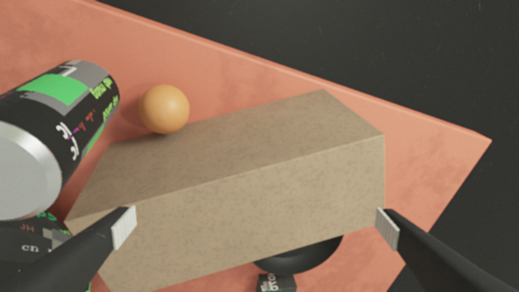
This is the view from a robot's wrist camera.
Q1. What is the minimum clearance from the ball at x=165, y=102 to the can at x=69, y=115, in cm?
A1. 1.7

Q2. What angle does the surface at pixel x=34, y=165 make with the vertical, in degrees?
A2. 90

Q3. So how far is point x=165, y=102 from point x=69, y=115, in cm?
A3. 7.5

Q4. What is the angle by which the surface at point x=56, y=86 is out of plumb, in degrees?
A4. 0

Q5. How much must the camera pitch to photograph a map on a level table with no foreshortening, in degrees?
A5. 28

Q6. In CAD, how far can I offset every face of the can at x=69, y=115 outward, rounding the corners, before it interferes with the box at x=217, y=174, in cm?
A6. 2.2

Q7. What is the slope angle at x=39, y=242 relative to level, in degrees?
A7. 19

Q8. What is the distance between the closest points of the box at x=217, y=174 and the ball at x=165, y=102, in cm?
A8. 0.4

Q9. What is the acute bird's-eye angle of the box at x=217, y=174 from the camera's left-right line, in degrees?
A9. 12

